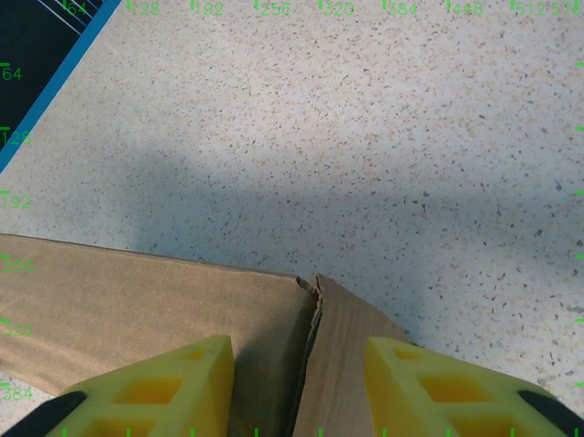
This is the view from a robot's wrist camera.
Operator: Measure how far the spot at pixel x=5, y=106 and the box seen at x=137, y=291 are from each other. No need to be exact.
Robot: 674 millimeters
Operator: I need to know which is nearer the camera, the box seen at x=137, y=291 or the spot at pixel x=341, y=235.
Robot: the box seen at x=137, y=291
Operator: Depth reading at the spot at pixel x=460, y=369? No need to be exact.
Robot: 71 millimeters
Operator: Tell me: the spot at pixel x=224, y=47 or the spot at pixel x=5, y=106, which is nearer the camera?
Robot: the spot at pixel x=224, y=47
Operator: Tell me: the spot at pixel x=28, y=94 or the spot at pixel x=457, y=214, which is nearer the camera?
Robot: the spot at pixel x=457, y=214
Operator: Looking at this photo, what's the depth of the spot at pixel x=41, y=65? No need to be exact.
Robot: 609 millimeters
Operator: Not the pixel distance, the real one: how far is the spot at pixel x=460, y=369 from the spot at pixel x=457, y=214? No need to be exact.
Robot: 189 millimeters
